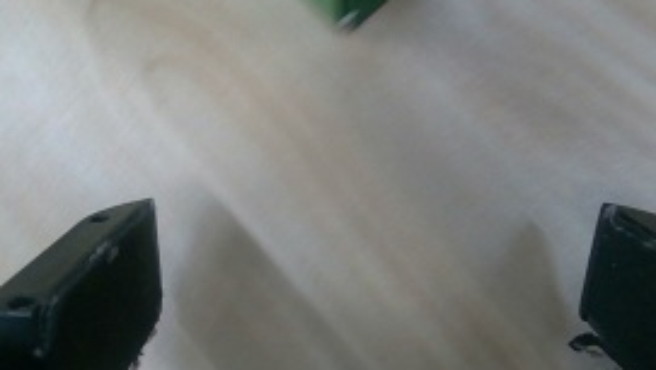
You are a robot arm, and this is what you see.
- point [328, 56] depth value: 0.119m
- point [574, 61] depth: 0.117m
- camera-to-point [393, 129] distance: 0.116m
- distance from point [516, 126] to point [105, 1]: 0.098m
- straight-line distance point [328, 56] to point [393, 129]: 0.022m
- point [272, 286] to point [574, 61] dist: 0.082m
